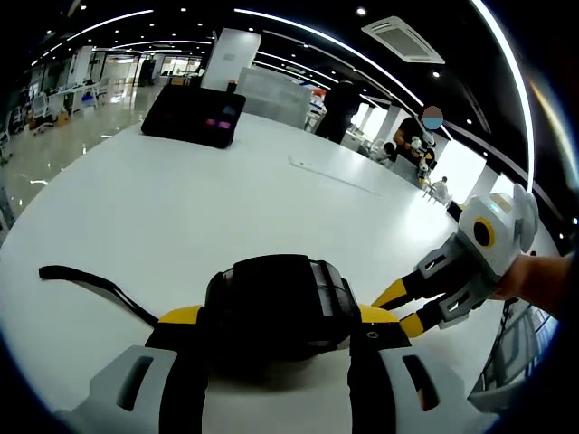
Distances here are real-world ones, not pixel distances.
point (328, 145) to point (327, 73) dist - 229.8 in
point (368, 302) to point (344, 71) dist - 251.1 in
point (414, 224) to point (242, 212) dist - 21.2 in
point (368, 302)/point (232, 71) closer to camera - point (368, 302)
point (327, 73) depth value - 185.6 in
distance from camera to point (344, 71) - 169.5 in
point (328, 145) depth value - 36.8 in
